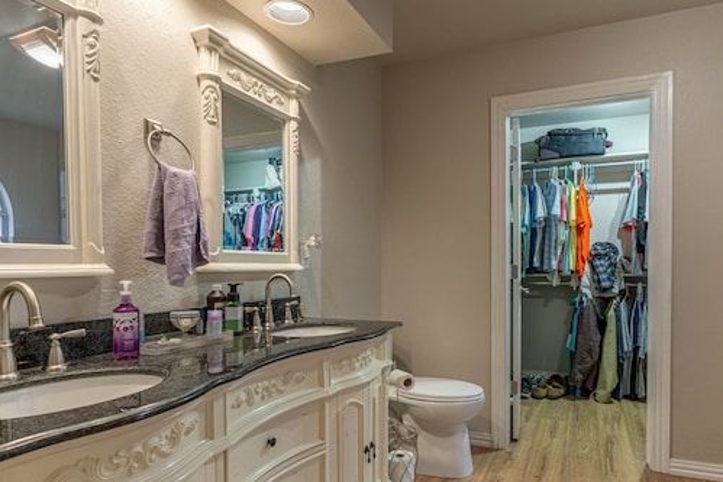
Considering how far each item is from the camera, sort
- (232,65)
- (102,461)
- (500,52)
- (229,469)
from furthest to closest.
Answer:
(500,52) → (232,65) → (229,469) → (102,461)

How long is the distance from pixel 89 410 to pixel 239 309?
0.89 m

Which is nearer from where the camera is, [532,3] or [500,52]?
[532,3]

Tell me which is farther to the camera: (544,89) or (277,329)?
(544,89)

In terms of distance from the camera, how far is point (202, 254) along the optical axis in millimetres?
1567

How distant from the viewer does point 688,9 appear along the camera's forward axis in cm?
246

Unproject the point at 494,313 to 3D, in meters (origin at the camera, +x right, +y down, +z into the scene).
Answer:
(0.81, 0.44, 2.86)

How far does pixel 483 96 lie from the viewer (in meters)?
2.92

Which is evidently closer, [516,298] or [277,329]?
[277,329]

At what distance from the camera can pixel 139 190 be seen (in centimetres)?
149

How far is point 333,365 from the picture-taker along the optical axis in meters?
1.59

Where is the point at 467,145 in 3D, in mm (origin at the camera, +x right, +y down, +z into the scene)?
(665, -600, 2958)

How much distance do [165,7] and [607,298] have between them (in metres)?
3.84

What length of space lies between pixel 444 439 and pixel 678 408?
1.25 m

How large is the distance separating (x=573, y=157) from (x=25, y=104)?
382 cm

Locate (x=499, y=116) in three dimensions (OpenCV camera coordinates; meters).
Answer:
(0.84, -0.76, 2.87)

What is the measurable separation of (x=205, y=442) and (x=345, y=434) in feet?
2.21

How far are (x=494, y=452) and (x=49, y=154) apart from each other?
2659 mm

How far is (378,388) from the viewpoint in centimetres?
189

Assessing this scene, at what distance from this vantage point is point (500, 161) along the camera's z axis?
285 cm

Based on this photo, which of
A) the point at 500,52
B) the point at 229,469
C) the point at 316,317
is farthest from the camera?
the point at 500,52

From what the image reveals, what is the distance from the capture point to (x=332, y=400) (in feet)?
5.13

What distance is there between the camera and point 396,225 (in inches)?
124
